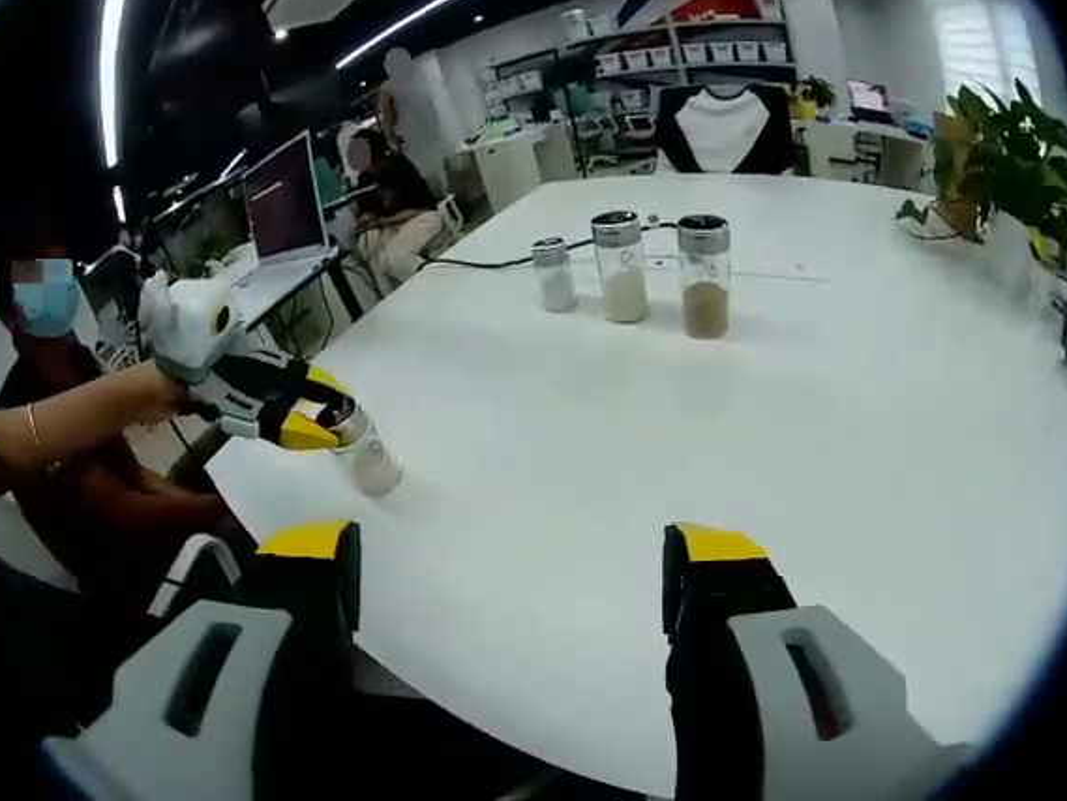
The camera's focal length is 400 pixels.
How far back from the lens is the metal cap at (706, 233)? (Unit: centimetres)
I'd estimate 33.0cm.
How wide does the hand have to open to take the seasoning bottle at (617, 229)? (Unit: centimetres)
5.1cm wide.
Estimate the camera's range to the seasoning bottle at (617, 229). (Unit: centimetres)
It's about 39.1cm away.
